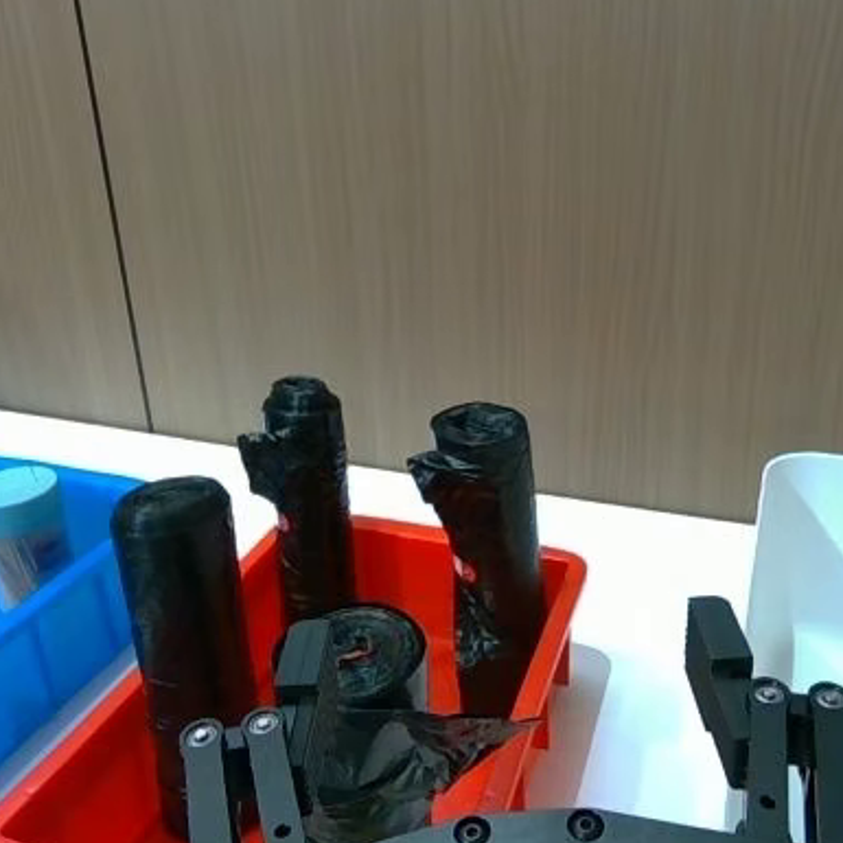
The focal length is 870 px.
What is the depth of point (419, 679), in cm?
24.8
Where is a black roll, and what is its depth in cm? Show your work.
Location: (171, 528)
Endpoints: (138, 663), (248, 645)
Span in the image = sqrt((248 - 138)**2 + (663 - 645)**2) = 111 px
Physical span ~ 4.2 cm
Distance = focal length * physical span / span in the image = 870 * 4.2 / 111 = 32.9 cm
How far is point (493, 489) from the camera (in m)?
0.38
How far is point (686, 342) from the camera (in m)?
0.58
